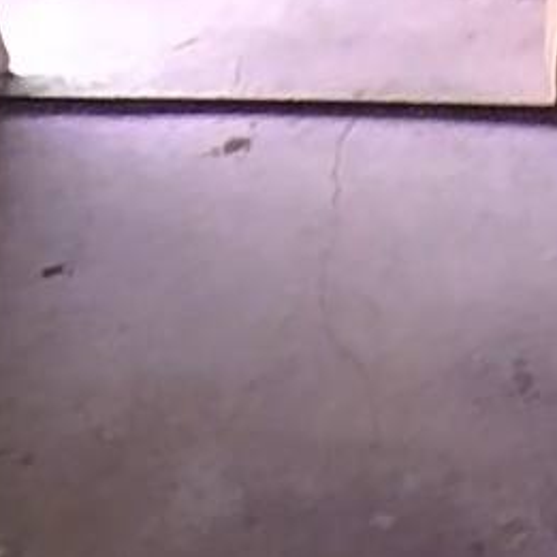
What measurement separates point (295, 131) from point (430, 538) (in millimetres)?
1012

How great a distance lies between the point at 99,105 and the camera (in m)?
2.278

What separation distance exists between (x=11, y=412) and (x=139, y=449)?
0.252 meters

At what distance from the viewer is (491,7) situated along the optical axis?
2.641 meters

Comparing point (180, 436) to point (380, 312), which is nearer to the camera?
point (180, 436)

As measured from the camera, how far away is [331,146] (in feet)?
7.145

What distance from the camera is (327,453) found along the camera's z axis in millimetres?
1560

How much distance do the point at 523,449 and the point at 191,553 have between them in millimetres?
425

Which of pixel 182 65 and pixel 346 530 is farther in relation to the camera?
pixel 182 65

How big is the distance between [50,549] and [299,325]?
489 mm

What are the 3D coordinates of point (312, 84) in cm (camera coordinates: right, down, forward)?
(6.8, -37.6, 246.4)

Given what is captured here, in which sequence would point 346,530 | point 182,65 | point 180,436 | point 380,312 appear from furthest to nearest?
1. point 182,65
2. point 380,312
3. point 180,436
4. point 346,530

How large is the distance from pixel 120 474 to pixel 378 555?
0.363 m

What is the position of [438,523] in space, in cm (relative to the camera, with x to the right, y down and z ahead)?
(18.3, 28.2, 141.3)

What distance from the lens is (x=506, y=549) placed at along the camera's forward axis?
4.481 feet

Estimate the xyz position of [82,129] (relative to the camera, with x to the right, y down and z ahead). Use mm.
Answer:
(-343, -261, 2263)

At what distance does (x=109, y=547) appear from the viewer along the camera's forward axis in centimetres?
148.4

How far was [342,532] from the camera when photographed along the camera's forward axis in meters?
1.437

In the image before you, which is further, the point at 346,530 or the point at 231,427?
the point at 231,427

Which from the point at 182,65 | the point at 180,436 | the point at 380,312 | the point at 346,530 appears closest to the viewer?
the point at 346,530

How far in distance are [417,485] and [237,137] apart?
921 millimetres

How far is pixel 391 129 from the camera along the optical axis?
2.179 metres

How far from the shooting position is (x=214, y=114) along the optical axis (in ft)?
7.399
